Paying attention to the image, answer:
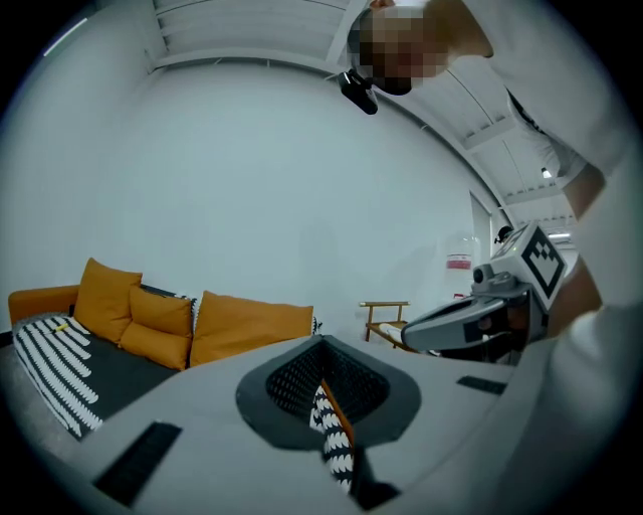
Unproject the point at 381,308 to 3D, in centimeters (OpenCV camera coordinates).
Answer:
(46.3, 35.8, 101.9)

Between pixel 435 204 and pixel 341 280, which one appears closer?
pixel 341 280

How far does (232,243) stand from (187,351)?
60.7cm

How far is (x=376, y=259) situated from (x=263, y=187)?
0.908 m

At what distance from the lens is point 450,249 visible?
943 mm

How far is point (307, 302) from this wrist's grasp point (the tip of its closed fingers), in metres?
0.847

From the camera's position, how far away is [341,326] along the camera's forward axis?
3.275 ft

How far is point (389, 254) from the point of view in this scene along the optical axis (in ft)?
3.635

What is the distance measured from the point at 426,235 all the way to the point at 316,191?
1089 mm

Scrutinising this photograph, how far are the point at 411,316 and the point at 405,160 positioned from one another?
1.438 metres

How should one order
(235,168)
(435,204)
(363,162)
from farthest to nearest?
(435,204), (363,162), (235,168)

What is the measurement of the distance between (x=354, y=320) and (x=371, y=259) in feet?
1.499

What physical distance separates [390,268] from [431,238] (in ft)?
2.018

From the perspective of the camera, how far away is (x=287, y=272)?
89.7cm

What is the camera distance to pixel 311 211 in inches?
37.04

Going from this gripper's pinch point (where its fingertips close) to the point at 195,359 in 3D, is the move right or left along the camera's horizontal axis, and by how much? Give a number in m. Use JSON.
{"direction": "left", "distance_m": 0.526}

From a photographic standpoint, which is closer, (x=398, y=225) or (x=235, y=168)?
(x=235, y=168)

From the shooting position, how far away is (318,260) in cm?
95.3

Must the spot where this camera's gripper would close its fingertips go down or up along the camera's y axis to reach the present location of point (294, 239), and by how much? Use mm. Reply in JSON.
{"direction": "up", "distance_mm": 168}

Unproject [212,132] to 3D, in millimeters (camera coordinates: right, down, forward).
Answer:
(-743, -902, 764)

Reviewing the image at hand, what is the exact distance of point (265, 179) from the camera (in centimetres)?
86.7

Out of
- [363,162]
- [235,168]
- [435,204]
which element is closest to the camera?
[235,168]

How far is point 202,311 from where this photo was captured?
0.595m

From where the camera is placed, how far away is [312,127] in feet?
3.106

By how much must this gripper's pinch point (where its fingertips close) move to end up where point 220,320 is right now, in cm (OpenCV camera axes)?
(-43.7, 22.2, 47.5)

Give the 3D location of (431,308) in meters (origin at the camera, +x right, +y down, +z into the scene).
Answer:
(0.894, 0.388, 0.993)

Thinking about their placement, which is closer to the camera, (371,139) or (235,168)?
(235,168)
